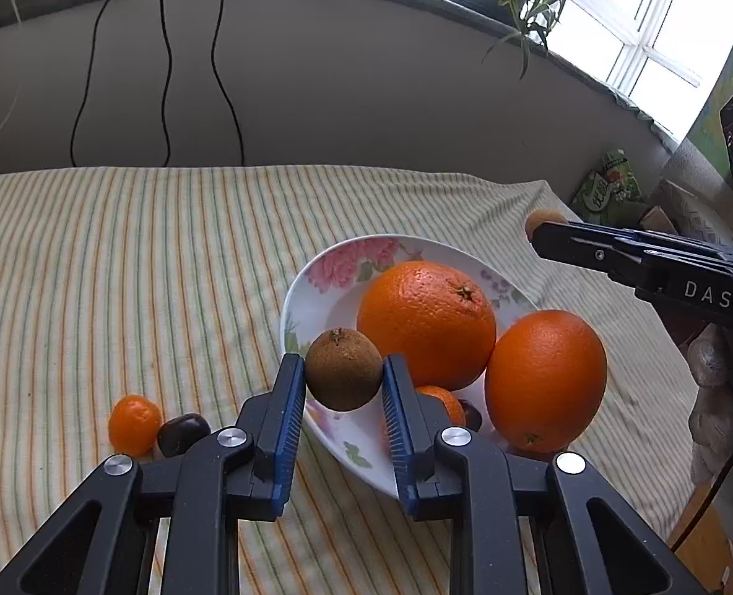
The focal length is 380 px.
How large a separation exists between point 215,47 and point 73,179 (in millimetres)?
226

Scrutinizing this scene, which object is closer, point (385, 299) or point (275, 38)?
point (385, 299)

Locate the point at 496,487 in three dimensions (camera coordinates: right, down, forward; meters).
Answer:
(0.026, 0.038, 0.066)

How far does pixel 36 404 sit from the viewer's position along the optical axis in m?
0.132

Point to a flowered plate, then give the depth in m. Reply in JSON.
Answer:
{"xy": [314, 289], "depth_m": 0.209}

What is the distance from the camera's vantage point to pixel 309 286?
207 mm

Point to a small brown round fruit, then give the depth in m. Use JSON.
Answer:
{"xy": [343, 370], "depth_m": 0.112}

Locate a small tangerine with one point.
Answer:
(447, 399)

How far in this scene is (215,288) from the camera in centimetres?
22.0

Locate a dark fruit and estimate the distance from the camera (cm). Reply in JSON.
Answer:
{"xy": [182, 433], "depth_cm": 14.0}

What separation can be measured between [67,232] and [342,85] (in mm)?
380

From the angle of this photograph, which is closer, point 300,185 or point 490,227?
point 300,185

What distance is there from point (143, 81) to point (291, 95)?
0.188 m

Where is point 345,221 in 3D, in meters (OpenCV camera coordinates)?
(-0.017, -0.061, 0.304)

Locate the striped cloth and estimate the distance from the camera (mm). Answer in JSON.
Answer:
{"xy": [104, 258], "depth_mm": 203}

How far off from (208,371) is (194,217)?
0.413ft

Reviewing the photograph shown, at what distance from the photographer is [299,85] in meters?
0.422

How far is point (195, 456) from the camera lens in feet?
0.240

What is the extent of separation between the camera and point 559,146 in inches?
26.35

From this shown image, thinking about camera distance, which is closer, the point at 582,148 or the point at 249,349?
the point at 249,349

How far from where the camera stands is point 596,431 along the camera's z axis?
232 millimetres

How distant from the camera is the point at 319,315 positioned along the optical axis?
0.205 m
